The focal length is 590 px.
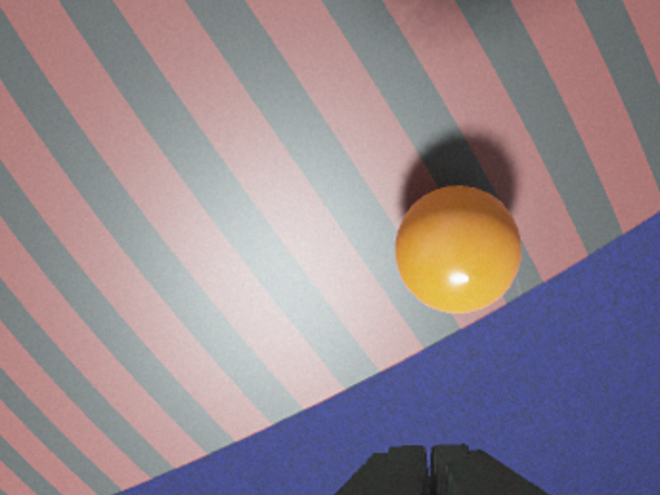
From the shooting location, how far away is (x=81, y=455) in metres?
0.268

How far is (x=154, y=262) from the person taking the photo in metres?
0.222

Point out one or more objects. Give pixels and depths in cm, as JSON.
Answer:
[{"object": "ball", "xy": [458, 249], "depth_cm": 17.4}]

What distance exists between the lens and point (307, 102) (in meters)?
0.196

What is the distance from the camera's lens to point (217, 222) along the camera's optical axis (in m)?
0.215

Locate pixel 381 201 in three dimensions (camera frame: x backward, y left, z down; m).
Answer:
(-0.211, -0.019, -0.016)

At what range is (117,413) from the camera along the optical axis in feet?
0.836

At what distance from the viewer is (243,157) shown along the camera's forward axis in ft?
0.672

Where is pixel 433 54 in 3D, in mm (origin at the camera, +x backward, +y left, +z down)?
(-189, -35, -65)

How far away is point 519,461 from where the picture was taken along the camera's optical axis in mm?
1469

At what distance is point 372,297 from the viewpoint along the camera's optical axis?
0.227m
